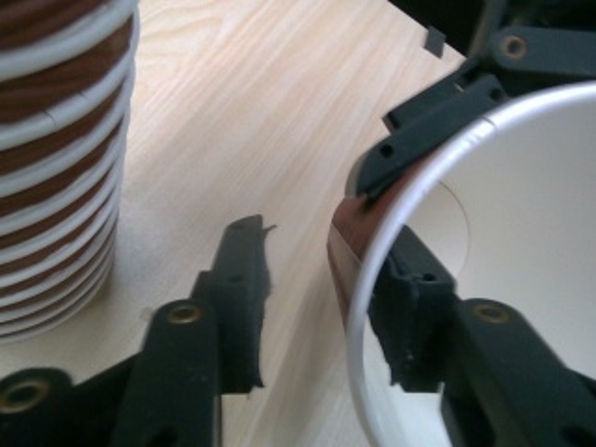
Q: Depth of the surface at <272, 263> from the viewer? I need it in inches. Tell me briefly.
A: 8.4 in or so.
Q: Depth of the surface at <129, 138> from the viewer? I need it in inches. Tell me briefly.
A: 8.3 in or so.
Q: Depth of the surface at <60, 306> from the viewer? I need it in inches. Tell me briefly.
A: 5.6 in or so.
